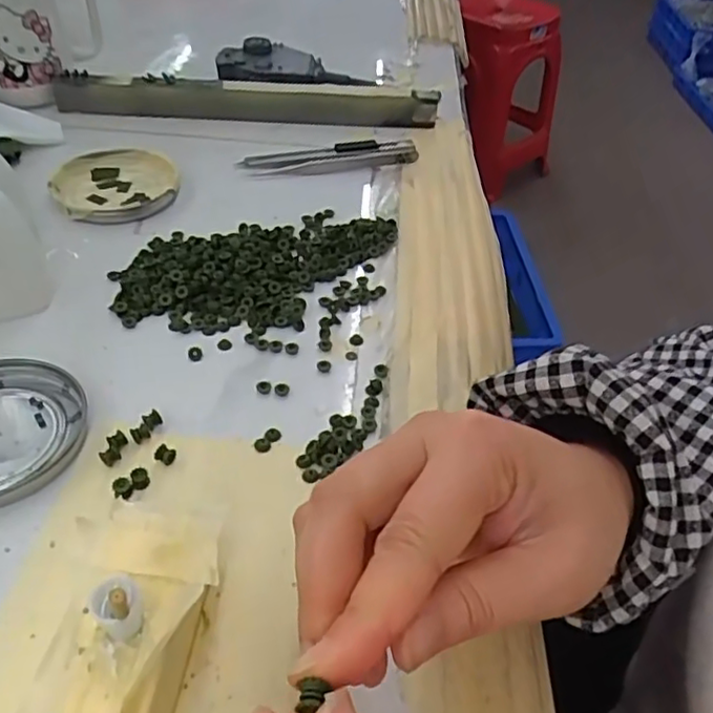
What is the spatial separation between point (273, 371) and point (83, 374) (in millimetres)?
91

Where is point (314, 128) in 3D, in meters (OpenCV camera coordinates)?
(-0.033, -0.180, 0.525)

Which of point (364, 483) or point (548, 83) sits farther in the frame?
point (548, 83)

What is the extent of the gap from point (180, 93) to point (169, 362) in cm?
28.0

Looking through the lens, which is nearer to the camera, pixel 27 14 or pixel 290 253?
pixel 290 253

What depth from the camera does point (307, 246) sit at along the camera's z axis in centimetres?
40.9

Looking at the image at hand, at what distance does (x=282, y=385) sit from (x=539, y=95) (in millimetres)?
1890

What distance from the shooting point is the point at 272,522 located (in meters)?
0.268

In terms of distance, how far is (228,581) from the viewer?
0.249m

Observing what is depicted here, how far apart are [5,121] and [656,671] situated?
52.7 cm

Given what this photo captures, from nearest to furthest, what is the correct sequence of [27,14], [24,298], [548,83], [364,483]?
[364,483] → [24,298] → [27,14] → [548,83]

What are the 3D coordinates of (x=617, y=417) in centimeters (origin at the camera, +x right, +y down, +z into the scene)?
(9.3, 2.2, 23.5)

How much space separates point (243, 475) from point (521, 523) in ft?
0.441

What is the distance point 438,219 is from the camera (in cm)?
43.8

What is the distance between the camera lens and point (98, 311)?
358 millimetres

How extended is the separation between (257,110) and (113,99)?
0.111 metres

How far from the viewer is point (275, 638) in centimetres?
23.7

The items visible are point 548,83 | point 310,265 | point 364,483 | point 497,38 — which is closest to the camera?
point 364,483

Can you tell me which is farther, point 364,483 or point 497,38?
point 497,38

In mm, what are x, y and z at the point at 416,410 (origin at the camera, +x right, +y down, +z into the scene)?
(29, 26, 320)

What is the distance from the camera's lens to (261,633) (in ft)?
0.780

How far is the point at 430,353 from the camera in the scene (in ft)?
1.113

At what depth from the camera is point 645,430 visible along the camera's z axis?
23.0 cm
